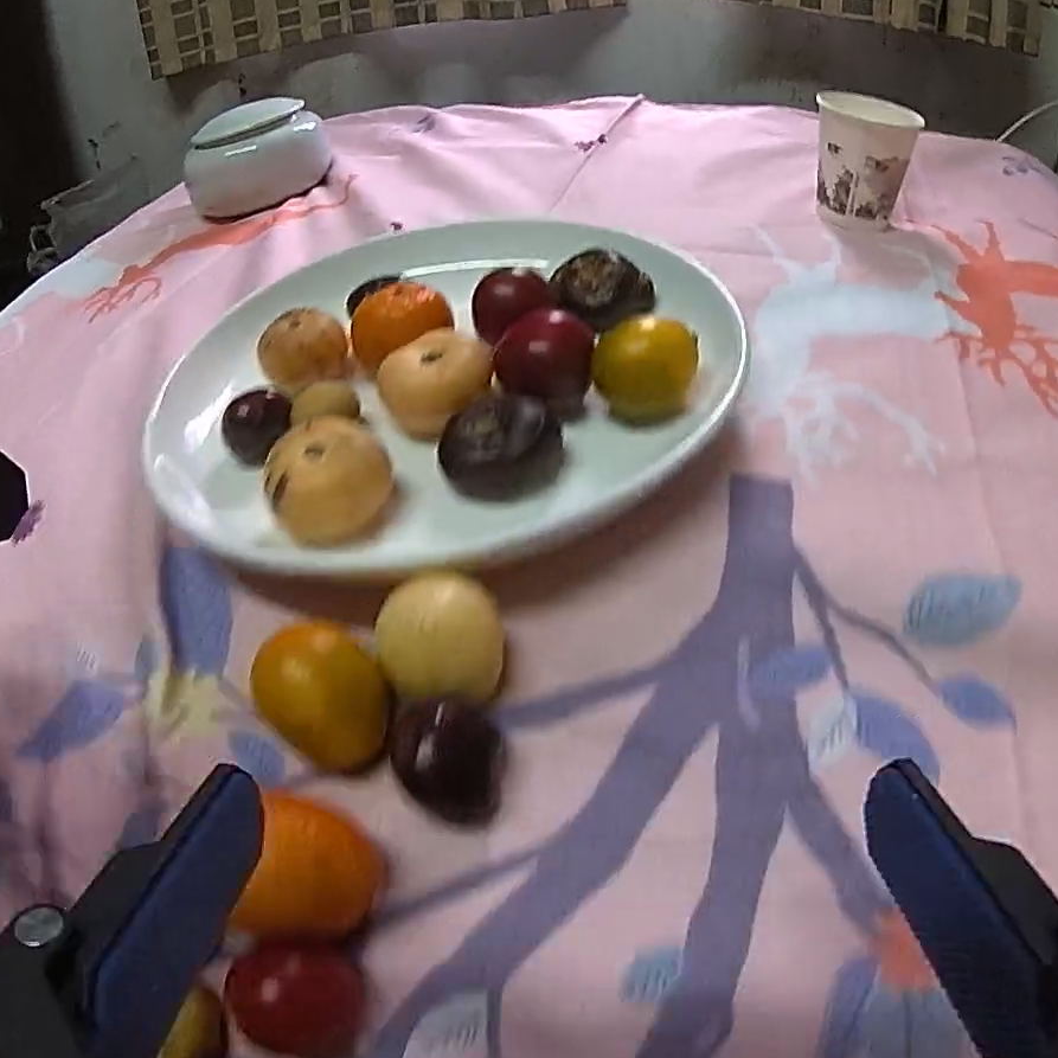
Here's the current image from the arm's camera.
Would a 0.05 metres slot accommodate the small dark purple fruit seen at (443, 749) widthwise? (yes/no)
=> yes
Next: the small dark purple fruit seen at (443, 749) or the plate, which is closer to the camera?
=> the small dark purple fruit
